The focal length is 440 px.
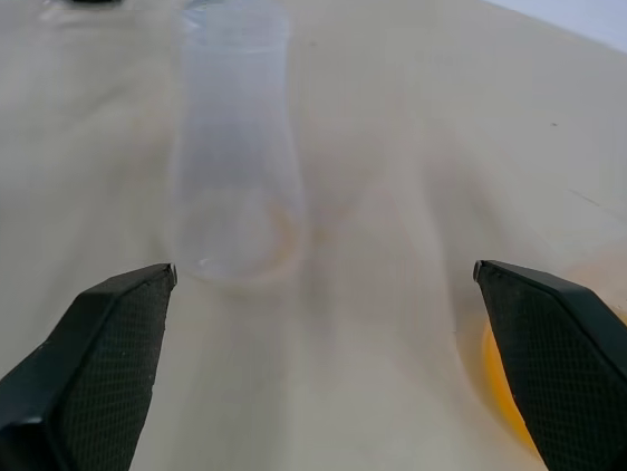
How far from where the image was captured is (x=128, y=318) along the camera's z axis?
0.245 feet

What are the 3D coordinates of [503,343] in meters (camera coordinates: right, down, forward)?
(0.039, 0.022, 0.089)

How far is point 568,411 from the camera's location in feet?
0.220

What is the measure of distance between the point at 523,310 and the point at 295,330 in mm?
156

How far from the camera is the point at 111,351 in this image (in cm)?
6.7

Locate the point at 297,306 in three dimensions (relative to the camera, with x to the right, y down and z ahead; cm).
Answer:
(-0.9, 3.8, 23.6)

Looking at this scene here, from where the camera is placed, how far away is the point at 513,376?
8.3cm

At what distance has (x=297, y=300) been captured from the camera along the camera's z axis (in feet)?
0.784

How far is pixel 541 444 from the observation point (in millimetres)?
73

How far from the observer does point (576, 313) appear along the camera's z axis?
0.068m

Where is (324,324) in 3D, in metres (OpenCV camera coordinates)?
(0.006, 0.047, 0.230)

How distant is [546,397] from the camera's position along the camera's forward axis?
0.238 feet

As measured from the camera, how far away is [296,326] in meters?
0.227
